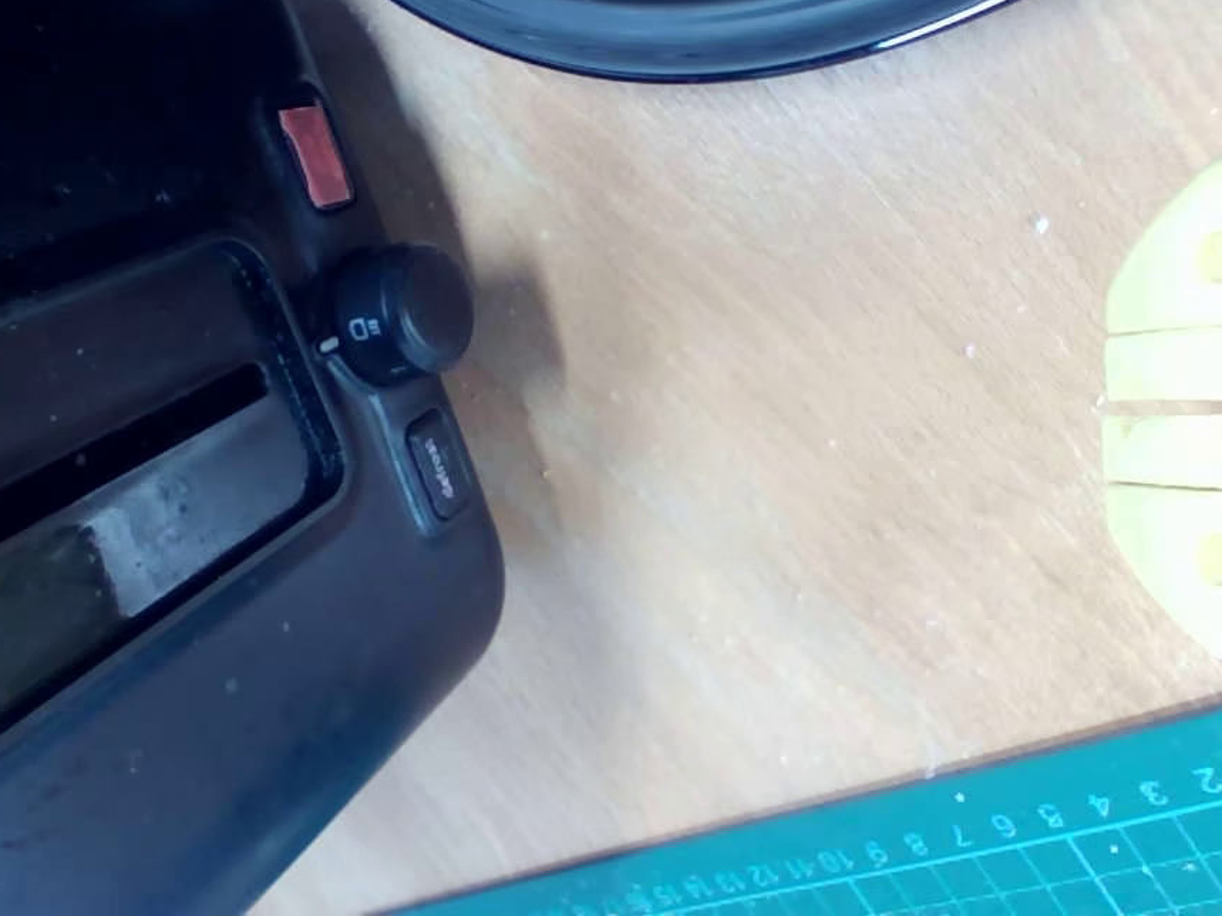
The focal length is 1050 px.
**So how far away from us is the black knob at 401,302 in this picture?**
268 millimeters

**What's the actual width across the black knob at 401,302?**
38 millimeters

